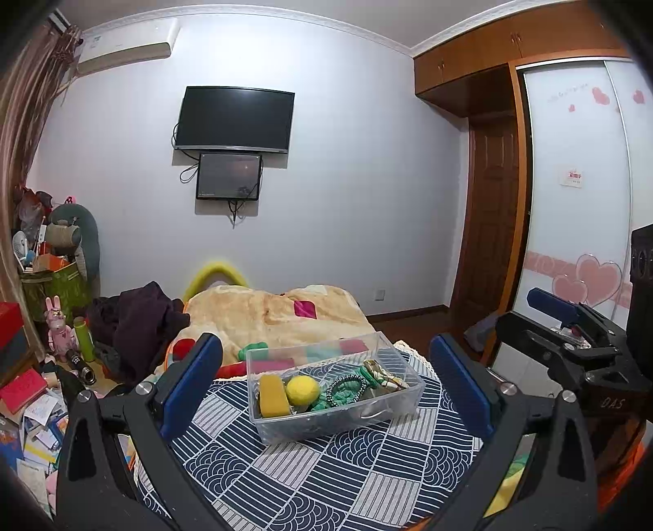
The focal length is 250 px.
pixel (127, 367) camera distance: 21 inches
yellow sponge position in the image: (272, 395)
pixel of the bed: (286, 470)
